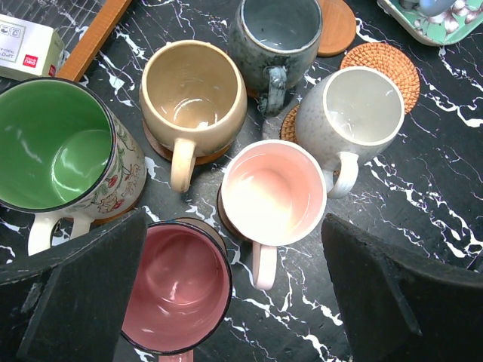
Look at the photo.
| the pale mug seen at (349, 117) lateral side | right |
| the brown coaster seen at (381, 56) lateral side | right |
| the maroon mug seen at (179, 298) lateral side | left |
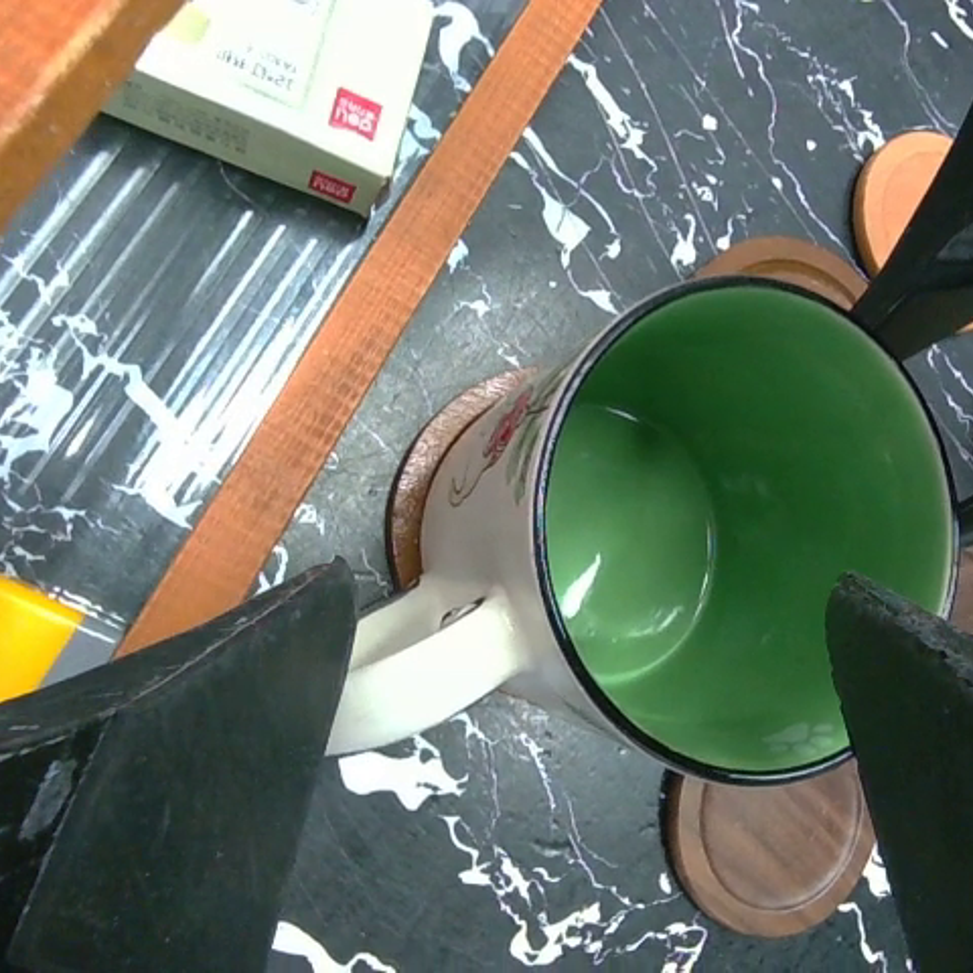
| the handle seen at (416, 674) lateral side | left |
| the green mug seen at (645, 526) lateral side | right |
